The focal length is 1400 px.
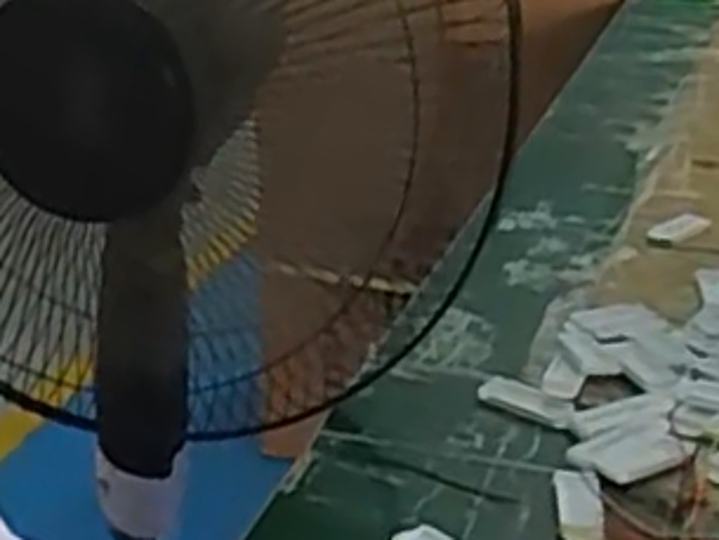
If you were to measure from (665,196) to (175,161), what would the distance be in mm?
511

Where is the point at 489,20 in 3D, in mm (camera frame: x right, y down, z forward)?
(99, -191, 1087)

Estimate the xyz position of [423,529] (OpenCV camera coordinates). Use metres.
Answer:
(0.029, 0.120, 0.657)

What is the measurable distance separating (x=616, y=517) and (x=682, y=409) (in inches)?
4.41

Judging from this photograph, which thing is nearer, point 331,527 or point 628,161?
point 331,527

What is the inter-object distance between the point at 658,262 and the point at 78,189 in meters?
0.44

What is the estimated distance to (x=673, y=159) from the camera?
1.17m

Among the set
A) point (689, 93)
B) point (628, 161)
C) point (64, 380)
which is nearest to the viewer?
point (64, 380)

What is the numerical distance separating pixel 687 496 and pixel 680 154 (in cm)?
54.7

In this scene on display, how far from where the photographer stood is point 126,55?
691 millimetres

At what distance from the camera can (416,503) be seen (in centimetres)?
69.2

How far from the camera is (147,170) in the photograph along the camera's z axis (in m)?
0.70

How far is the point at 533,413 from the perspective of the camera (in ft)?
2.52

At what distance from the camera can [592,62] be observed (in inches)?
59.31

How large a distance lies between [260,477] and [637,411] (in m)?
0.27

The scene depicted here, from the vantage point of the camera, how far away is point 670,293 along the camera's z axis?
90.9cm

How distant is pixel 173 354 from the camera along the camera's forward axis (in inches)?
35.80

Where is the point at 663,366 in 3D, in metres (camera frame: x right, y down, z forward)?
(0.167, 0.053, 0.796)

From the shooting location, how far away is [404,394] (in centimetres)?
80.5

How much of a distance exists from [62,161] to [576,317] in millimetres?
336

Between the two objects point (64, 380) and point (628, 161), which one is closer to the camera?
point (64, 380)

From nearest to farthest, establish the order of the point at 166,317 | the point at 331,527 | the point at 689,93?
the point at 331,527
the point at 166,317
the point at 689,93

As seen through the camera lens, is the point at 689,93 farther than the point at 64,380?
Yes
